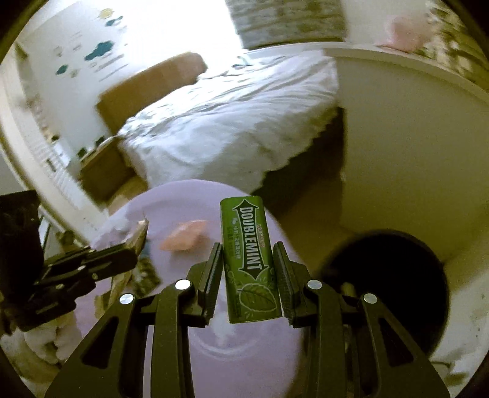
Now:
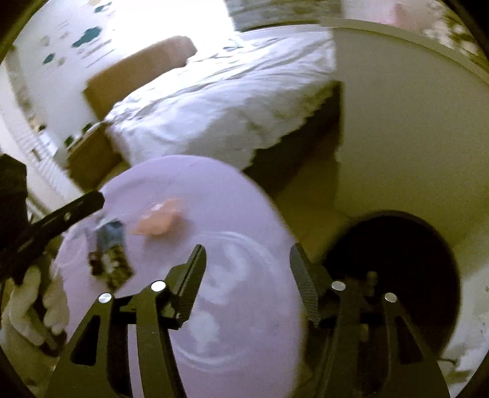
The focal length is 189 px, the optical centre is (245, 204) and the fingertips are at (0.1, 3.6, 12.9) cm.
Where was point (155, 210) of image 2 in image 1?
[179, 229]
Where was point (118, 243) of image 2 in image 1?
[145, 257]
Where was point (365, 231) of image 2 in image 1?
[361, 249]
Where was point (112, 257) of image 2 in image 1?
[141, 269]
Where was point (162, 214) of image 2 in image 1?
[186, 233]
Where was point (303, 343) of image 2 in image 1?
[301, 336]
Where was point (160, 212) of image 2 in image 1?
[184, 231]
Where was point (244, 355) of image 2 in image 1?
[255, 345]
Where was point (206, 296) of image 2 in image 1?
[225, 299]
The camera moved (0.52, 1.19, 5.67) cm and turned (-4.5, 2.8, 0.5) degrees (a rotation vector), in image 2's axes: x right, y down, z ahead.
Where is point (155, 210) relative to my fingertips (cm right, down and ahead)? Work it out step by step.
Match in image 1: (179, 229)
Lens distortion: too large to triangulate
Depth by eye ≈ 25.7 cm
Right of the camera ≈ -13.4 cm
Down from the camera ≈ 0.9 cm
From the fingertips = (right, down, depth) - fingertips = (-13.4, 0.9, 25.7) - (0.1, 3.6, 12.9) = (-13.5, -2.7, 12.8) cm
If I closed now, would that point be between the fingertips? no
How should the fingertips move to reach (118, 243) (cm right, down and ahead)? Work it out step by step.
Match in image 1: (145, 257)
Lens distortion: too large to triangulate
Depth by eye ≈ 24.4 cm
Right of the camera ≈ -20.2 cm
Down from the camera ≈ 6.2 cm
From the fingertips = (right, down, depth) - fingertips = (-20.2, 6.2, 24.4) - (0.1, 3.6, 12.9) = (-20.3, 2.6, 11.5) cm
If I closed now, would that point be between the fingertips? no
